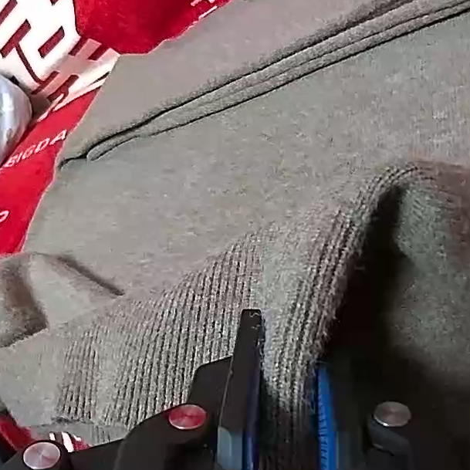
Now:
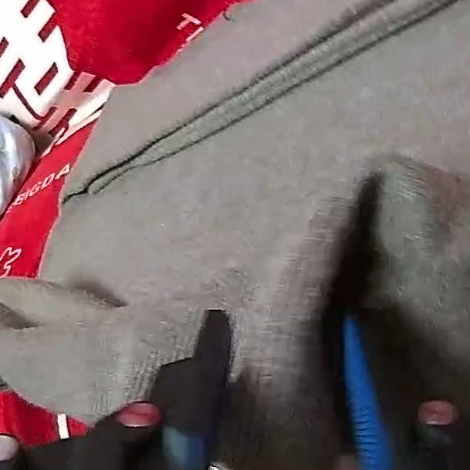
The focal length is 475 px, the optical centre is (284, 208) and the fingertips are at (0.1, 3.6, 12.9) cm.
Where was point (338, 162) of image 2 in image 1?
[362, 146]
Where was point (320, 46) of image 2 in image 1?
[349, 30]
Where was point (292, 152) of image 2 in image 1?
[313, 132]
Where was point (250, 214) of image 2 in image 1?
[263, 193]
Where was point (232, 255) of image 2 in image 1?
[241, 233]
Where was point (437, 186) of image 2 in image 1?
out of view
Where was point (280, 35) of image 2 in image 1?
[304, 17]
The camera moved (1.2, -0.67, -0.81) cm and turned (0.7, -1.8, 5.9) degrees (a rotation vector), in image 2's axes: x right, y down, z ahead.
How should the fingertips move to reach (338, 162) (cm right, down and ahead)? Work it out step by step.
In image 1: (362, 146)
Lens distortion: small
Without the rotation = (362, 146) rotated by (-0.7, 1.8, -5.9) degrees = (371, 143)
Shift in x = 371 - 338 = 33 px
Pixels from centre = 371 - 284 = 87 px
Depth = (focal length · move right - pixels from centre · move ahead) / shift = (475 · 1.2 - 87 · (-0.81)) / 33 = (570 - (-70.47)) / 33 = 640.47 / 33 = 19.4 cm
Right of the camera = (x - centre x) · depth / focal length = (338 - 284) · 19.4 / 475 = 2.2 cm
Down from the camera = (y - centre y) · depth / focal length = (162 - 208) · 19.4 / 475 = -1.9 cm
Offset = (right, down, depth) - fingertips = (2.2, -1.9, 19.4) - (0.1, 3.6, 12.9) = (2.1, -5.5, 6.5) cm
Between the fingers? no
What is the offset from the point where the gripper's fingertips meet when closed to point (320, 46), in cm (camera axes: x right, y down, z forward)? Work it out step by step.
In image 1: (349, 30)
Lens distortion: noticeable, but triangulation still works here
Without the rotation = (349, 30) rotated by (-0.7, 1.8, -5.9) degrees = (346, 29)
Shift in x = 346 - 320 = 26 px
Pixels from centre = 346 - 284 = 62 px
Depth = (focal length · move right - pixels from centre · move ahead) / shift = (475 · 1.2 - 62 · (-0.81)) / 26 = (570 - (-50.22)) / 26 = 620.22 / 26 = 23.9 cm
Right of the camera ≈ 1.9 cm
Down from the camera ≈ -8.4 cm
Offset = (right, down, depth) - fingertips = (1.9, -8.4, 23.9) - (0.1, 3.6, 12.9) = (1.8, -12.0, 11.0) cm
Between the fingers? no
